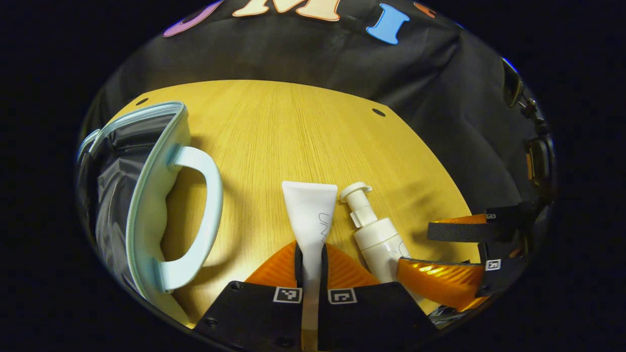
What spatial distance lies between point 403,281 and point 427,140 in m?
0.826

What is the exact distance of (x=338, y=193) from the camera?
200 mm

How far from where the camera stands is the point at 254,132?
0.795ft

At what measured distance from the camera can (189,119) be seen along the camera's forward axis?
9.00 inches

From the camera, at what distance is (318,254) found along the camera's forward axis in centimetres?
11.3

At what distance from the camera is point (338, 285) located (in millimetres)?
73

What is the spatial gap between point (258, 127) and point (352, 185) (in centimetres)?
19.0

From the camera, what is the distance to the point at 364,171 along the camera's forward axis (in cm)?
24.4

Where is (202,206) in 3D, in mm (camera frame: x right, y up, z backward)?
(-116, -35, -139)

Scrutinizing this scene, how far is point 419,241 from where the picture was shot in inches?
6.99

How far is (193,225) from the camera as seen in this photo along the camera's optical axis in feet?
0.399

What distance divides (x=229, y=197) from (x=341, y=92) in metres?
0.606

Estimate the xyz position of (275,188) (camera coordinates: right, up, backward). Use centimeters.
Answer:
(-4.3, -1.6, -18.1)

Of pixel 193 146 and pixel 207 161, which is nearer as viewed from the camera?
pixel 207 161

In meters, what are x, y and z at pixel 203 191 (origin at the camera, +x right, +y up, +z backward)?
(-0.122, -0.018, -0.151)

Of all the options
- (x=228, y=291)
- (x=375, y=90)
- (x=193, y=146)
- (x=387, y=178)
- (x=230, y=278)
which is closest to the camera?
(x=228, y=291)

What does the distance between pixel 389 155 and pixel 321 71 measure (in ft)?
1.421

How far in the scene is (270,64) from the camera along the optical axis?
0.403 metres

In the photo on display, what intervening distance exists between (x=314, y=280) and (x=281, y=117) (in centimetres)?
29.8

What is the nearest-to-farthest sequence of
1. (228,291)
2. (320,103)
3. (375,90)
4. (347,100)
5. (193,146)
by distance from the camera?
(228,291) → (193,146) → (320,103) → (347,100) → (375,90)

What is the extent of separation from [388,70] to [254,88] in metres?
0.528

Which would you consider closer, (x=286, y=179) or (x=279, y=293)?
(x=279, y=293)
